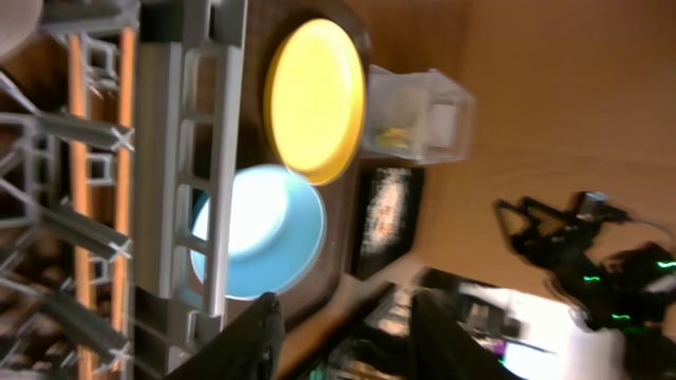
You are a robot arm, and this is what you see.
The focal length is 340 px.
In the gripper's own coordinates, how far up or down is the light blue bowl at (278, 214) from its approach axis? 119 mm down
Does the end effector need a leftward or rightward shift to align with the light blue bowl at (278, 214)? left
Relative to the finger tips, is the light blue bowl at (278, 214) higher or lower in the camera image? higher
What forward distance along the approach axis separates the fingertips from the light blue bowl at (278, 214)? 258 mm
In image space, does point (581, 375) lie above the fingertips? no
